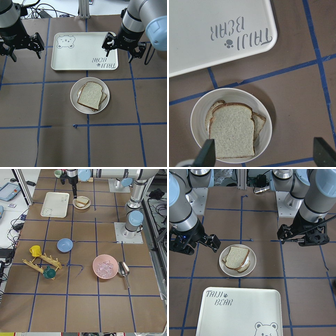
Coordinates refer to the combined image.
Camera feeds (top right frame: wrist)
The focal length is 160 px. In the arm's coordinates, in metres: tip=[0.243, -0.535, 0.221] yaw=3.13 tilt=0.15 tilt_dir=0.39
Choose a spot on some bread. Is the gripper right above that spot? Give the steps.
Bread: pixel (232, 132)
Going straight down, the gripper lands at: (269, 91)
Offset right in the picture ≈ -0.083 m
Offset up in the picture ≈ -0.087 m
Picture right, in the arm's axes = (cos(yaw), sin(yaw)) = (cos(3.13), sin(3.13)) = (-1.000, 0.012)
Picture up, in the arm's axes = (-sin(yaw), cos(yaw)) = (-0.012, -1.000)
Move = offset right × picture right + offset up × picture up = -0.083 × (-1.000, 0.012) + (-0.087) × (-0.012, -1.000) = (0.084, 0.086) m
Target = tip + move = (0.243, -0.535) + (0.084, 0.086) = (0.327, -0.449) m
Distance to move = √(0.084² + 0.086²) = 0.120 m
Lined up (within 0.02 m)? 0.120 ≥ 0.02, so no
